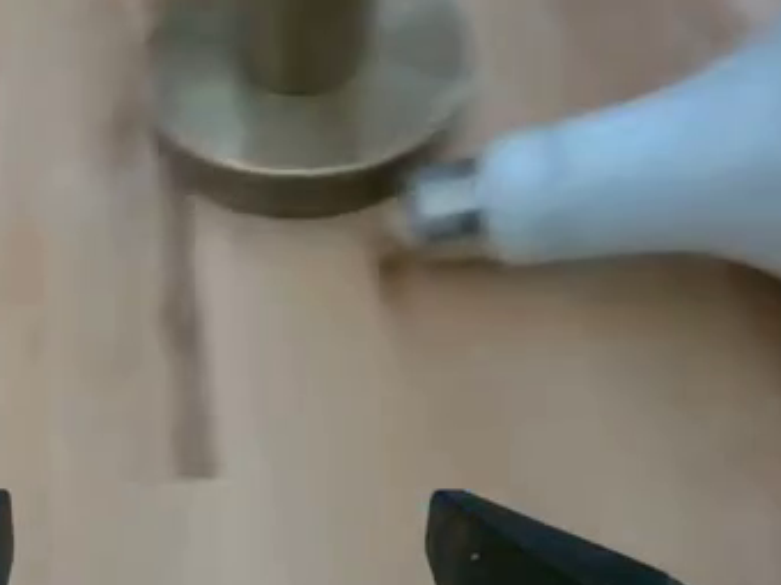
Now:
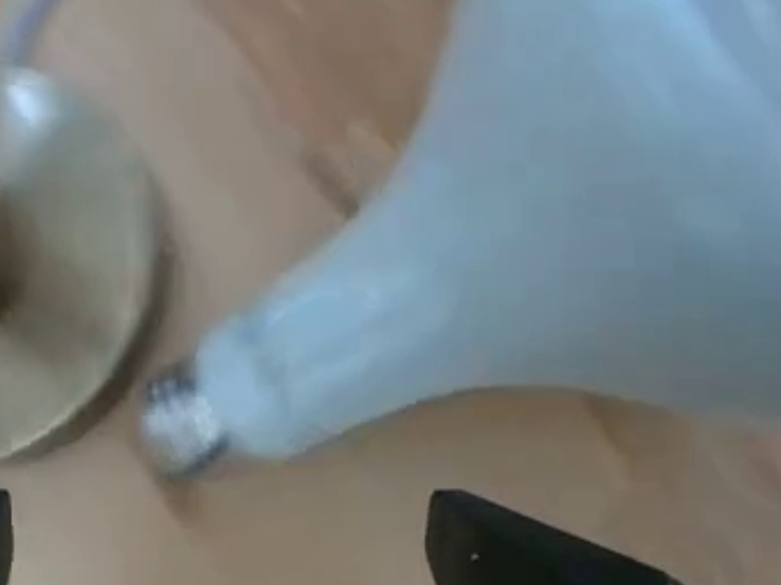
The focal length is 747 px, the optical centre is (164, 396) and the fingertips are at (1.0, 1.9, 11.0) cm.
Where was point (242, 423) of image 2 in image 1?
[500, 219]
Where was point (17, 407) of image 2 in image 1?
[294, 146]
